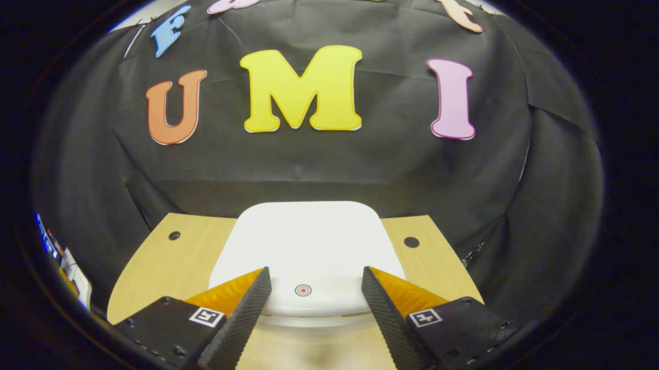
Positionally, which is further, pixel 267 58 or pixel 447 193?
pixel 447 193

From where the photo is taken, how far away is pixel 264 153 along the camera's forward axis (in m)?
0.539

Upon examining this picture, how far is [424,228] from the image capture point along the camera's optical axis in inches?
24.77

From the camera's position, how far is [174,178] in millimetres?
541

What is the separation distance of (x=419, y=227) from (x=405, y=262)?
7.99 inches

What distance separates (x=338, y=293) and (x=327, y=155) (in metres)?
0.451

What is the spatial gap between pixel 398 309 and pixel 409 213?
659 millimetres

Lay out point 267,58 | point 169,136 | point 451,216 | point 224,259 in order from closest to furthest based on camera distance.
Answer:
point 224,259 < point 267,58 < point 169,136 < point 451,216

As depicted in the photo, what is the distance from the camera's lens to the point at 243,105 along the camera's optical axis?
0.474 meters

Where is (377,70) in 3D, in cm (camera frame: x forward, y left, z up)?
(43.3, -14.3, 36.7)

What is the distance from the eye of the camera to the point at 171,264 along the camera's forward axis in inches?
15.09

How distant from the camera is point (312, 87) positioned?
1.503ft

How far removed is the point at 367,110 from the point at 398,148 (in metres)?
0.157

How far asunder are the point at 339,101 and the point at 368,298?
0.505 metres

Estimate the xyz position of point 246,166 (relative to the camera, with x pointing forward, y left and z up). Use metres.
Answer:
(0.553, 0.259, 0.066)

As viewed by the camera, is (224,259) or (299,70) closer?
(224,259)

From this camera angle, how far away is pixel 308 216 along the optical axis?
0.253 meters

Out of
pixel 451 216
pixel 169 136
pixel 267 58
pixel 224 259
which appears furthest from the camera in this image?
pixel 451 216

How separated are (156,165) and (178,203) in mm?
211

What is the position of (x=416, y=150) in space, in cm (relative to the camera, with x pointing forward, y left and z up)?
(52.6, -26.4, 12.1)

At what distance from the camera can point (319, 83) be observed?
0.453 metres

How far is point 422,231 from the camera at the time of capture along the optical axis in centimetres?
61.1
